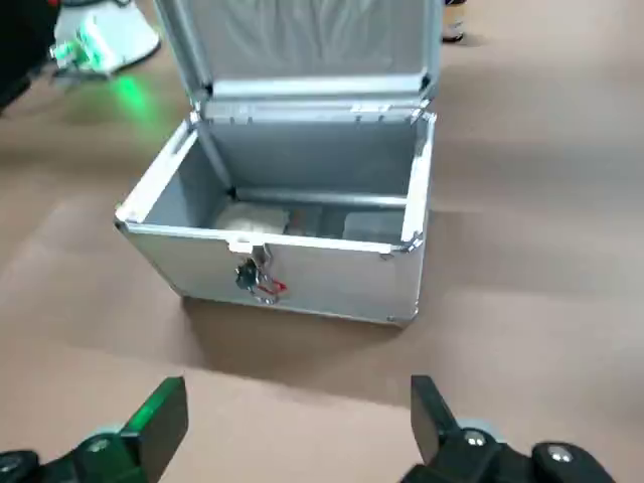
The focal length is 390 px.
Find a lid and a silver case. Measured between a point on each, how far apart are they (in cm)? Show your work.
Lid: at (237, 49), depth ≈ 38.0 cm
Silver case: at (325, 136), depth ≈ 39.0 cm
Gap in the image plane ≈ 11.9 cm
Depth gap = 39.0 - 38.0 = 1.0 cm
Distance = sqrt(gap in the image plane^2 + depth gap^2) = sqrt(11.9^2 + 1.0^2) = 11.9 cm
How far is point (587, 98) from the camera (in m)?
0.495
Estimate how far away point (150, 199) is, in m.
0.344
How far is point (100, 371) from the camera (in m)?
0.378
